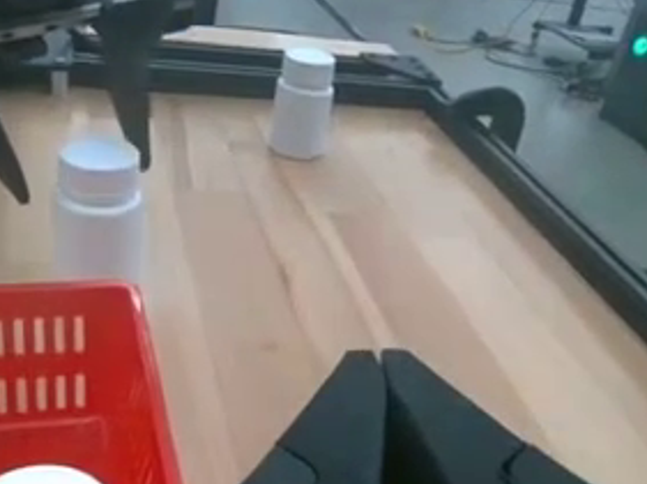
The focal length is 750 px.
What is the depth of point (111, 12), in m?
0.357
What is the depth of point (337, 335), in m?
0.365
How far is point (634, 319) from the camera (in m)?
0.416
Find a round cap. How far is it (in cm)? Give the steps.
Pixel: (97, 157)
Edge pixels: (58, 170), (139, 170)
Apparent size = 139 - 58 = 81 px
Real size ≈ 3.5 cm
Depth = focal length * real size / apparent size = 750 * 3.5 / 81 = 32.4 cm
